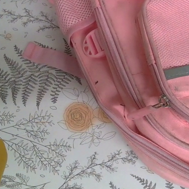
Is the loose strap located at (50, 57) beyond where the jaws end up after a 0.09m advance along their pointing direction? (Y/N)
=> Y.
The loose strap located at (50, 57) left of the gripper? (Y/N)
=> Y.
